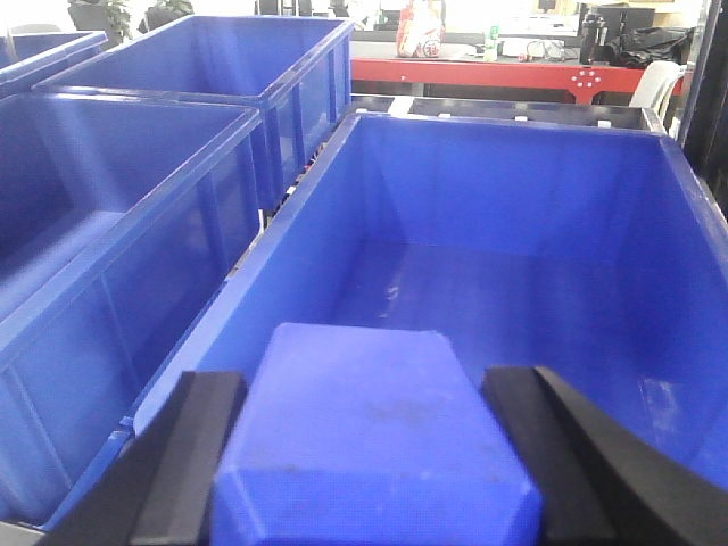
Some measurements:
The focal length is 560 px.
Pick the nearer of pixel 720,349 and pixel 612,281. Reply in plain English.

Of pixel 720,349 and pixel 612,281, the camera is closer to pixel 720,349.

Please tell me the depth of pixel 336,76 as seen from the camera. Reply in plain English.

From the viewpoint of this photo, pixel 336,76 is 98.9 cm away.

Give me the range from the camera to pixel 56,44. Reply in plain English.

The distance from the camera to pixel 56,44 is 96.0 cm.

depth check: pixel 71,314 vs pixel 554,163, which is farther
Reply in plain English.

For pixel 71,314 versus pixel 554,163, the deeper object is pixel 554,163.

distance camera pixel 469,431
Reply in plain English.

In camera coordinates, pixel 469,431 has a depth of 8.0 cm.

